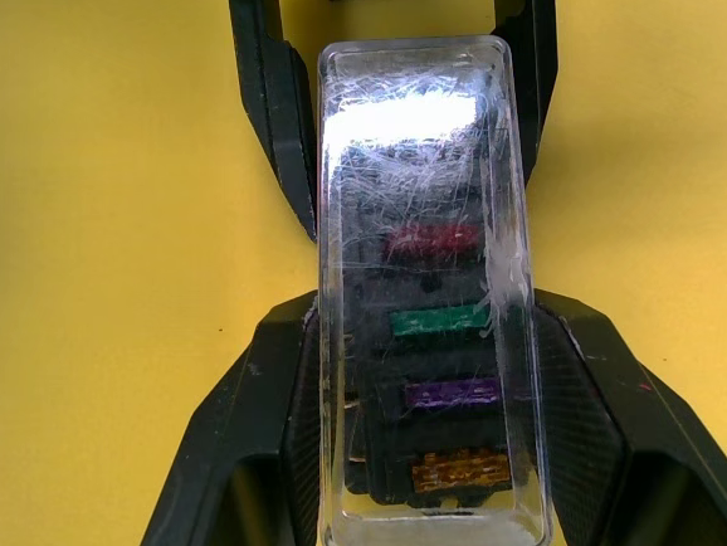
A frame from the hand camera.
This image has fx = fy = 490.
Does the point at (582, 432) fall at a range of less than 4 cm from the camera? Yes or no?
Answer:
no
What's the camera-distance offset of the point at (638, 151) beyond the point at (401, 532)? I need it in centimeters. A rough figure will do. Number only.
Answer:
5
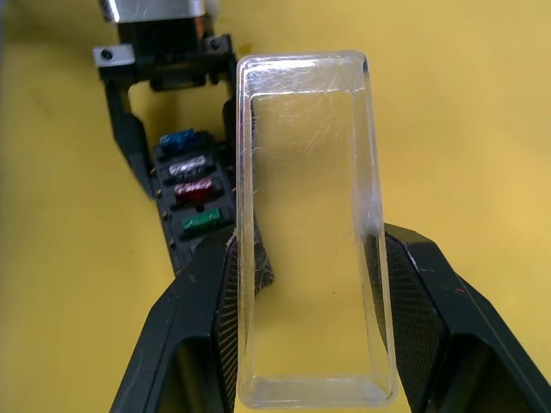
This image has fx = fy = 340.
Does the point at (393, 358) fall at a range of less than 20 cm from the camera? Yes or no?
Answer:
yes
